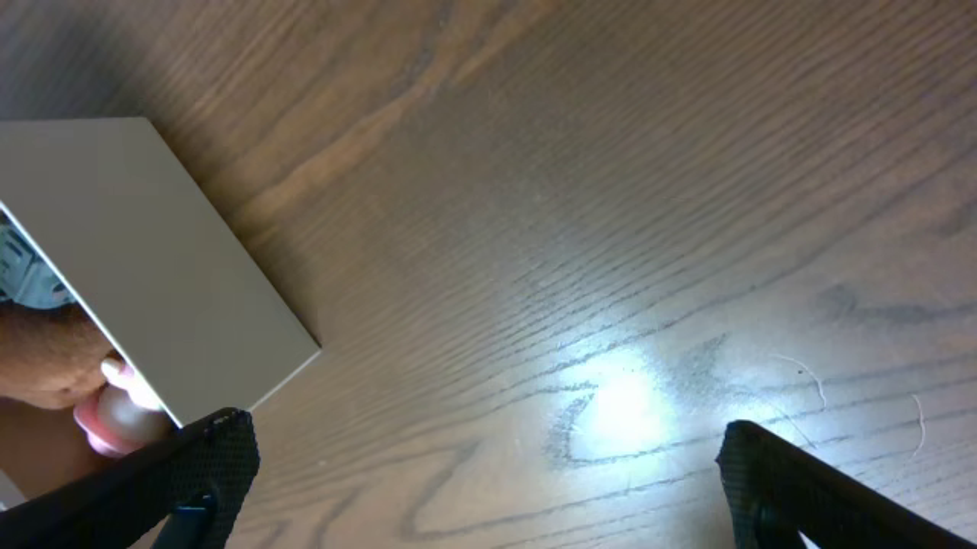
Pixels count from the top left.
How far in the gripper's pointing direction does the brown plush lie beyond the fingertips? Use cm. Use a full sentence.
Answer: Ignoring sideways offset, the brown plush is ahead of the fingertips along the gripper's pointing direction by 17.9 cm.
how much to nudge the hand left or right for the brown plush
Use cm. Use a full sentence.
Answer: To line the gripper up with the brown plush, it needs to move 26.2 cm left.
